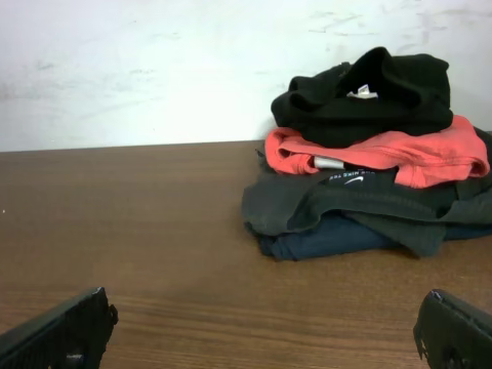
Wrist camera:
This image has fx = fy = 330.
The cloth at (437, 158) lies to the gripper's right.
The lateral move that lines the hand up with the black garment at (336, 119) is 7 cm right.
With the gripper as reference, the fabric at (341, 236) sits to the right.
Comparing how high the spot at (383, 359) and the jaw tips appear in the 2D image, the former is lower.
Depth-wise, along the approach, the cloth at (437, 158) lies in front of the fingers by 22 cm.
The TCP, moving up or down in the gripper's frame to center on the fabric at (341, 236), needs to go 12 cm down.
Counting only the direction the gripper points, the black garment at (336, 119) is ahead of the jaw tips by 27 cm.
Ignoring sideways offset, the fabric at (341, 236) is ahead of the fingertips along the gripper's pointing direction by 21 cm.
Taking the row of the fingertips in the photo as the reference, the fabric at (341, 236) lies above it.
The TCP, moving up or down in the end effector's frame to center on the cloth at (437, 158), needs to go 4 cm down.
